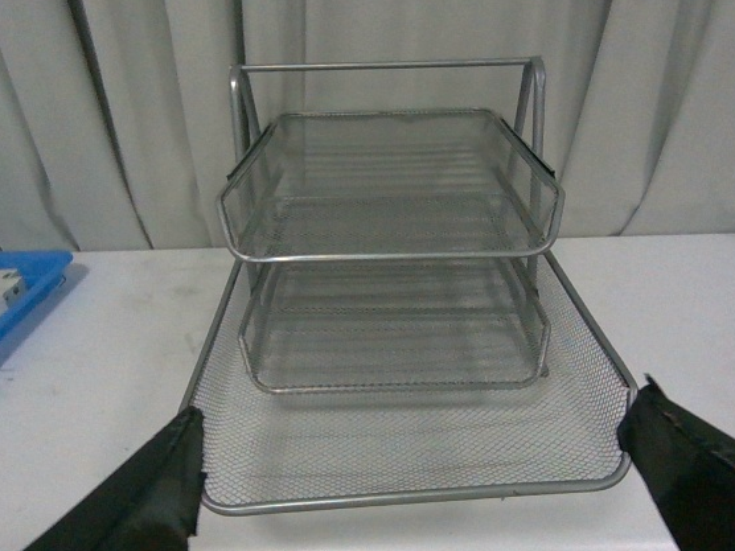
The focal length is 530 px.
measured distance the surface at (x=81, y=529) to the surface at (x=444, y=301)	55.9 centimeters.
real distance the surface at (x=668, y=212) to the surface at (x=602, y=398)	50.1 centimeters.
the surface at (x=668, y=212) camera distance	70.8 centimeters.
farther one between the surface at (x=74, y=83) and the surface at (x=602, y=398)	The surface at (x=74, y=83).
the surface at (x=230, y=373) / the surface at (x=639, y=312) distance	48.3 centimeters.
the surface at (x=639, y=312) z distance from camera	61.4 centimeters.
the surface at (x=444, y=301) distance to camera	61.1 centimeters.
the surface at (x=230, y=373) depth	35.6 centimeters.
